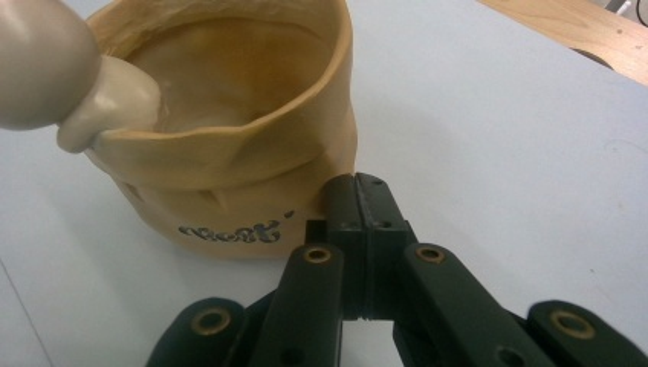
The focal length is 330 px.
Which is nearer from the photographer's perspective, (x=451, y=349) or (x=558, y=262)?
(x=451, y=349)

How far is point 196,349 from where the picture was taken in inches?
1.97

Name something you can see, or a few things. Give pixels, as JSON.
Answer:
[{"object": "cup", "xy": [228, 161]}]

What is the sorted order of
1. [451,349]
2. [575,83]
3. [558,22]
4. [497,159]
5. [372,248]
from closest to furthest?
[451,349], [372,248], [497,159], [575,83], [558,22]

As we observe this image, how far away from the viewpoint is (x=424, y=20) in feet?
0.716

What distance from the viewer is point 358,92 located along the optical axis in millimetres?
183

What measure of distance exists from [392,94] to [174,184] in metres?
0.130

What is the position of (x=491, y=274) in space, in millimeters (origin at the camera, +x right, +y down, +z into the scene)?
(69, 38, 136)

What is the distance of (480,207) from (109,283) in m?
0.160

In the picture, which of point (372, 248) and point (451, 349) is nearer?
point (451, 349)

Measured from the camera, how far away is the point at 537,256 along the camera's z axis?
14.0 centimetres

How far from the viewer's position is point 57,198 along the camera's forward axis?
14.7cm

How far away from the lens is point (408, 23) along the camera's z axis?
21.6 centimetres

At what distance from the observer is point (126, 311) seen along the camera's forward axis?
0.410ft

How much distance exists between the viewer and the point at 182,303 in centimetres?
12.7

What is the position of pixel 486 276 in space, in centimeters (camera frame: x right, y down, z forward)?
(6.7, 3.8, 13.5)

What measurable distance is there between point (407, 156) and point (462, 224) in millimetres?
40

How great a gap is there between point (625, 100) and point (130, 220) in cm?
26.3
